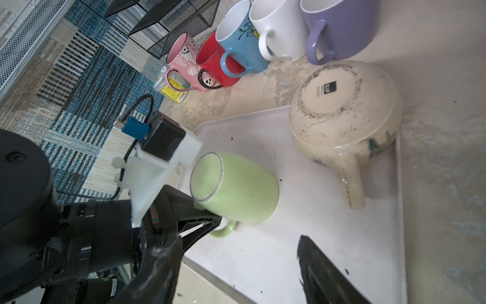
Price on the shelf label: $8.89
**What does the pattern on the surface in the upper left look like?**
It is a patchwork of blue, grey and cream blocks with streaky lines.

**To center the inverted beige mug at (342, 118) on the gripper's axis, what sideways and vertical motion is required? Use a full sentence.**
Lining the jaws up with the inverted beige mug at (342, 118) requires a translation of 8.6cm right and 4.6cm up.

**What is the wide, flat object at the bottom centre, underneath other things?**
A white tray

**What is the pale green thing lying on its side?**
A mug

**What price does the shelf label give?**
The shelf label gives a price of $8.89.

